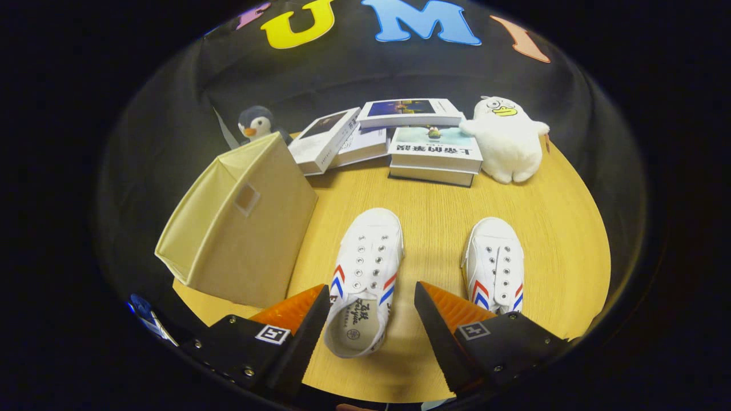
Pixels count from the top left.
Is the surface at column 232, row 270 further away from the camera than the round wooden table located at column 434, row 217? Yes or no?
no
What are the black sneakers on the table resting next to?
The sneakers are white, not black.
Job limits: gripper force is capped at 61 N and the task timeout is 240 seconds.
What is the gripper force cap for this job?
61 N
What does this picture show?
A fisheye view of a wooden tabletop holding a pair of white sneakers, some books, a fabric box and plush toys, with gripper fingers in the foreground.
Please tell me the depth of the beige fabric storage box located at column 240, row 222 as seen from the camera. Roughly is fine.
18 centimeters
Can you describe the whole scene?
A light wooden table holds two white sneakers with red and blue stripes, a beige fabric box, several books, a penguin toy and a white plush with a yellow beak. Behind it is a dark backdrop with large colorful letters. Black gripper fingers with orange parts reach in from the bottom of the view.
